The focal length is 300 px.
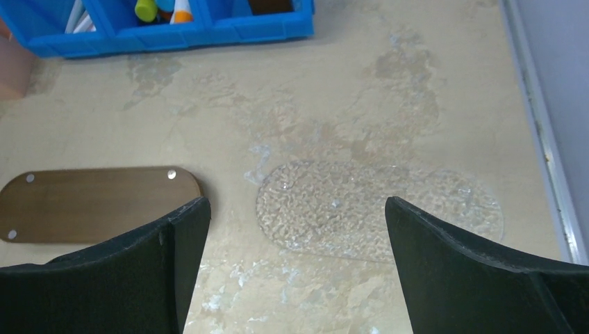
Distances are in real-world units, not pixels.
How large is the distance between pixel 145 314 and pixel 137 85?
48.3 cm

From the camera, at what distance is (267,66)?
45.6cm

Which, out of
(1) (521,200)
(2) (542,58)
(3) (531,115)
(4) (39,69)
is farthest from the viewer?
(4) (39,69)

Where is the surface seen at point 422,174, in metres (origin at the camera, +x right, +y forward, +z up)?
(0.154, 0.378, -0.003)

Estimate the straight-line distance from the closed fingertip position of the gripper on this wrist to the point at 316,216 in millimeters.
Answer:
236

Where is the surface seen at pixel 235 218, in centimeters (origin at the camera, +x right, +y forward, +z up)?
(-8.4, 39.5, -6.0)

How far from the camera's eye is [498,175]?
36.5 cm

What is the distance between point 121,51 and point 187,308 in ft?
1.734

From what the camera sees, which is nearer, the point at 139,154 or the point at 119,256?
the point at 119,256

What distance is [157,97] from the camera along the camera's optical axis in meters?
0.468

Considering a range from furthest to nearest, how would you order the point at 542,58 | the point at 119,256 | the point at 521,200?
1. the point at 542,58
2. the point at 521,200
3. the point at 119,256

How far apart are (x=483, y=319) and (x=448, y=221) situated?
0.317 m

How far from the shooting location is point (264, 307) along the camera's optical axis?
1.177ft

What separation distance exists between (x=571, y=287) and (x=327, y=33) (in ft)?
1.545

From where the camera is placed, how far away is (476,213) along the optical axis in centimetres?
35.6

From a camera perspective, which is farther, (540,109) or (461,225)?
(540,109)

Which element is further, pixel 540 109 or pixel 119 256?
pixel 540 109

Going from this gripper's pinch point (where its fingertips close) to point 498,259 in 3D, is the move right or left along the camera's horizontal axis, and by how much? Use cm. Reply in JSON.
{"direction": "right", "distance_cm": 5.0}

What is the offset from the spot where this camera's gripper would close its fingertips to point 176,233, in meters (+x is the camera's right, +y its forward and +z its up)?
(-0.043, -0.042, -0.007)

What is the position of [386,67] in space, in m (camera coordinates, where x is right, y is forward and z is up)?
(0.123, 0.428, 0.149)

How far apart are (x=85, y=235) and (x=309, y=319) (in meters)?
0.308

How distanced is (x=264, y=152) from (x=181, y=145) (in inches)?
4.92

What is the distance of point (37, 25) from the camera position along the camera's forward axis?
47.8 cm

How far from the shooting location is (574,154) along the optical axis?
0.366 meters

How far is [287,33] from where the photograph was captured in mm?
432

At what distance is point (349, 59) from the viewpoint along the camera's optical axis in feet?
1.444

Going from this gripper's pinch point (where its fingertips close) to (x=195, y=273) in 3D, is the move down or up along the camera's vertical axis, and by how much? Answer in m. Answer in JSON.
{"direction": "down", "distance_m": 0.028}
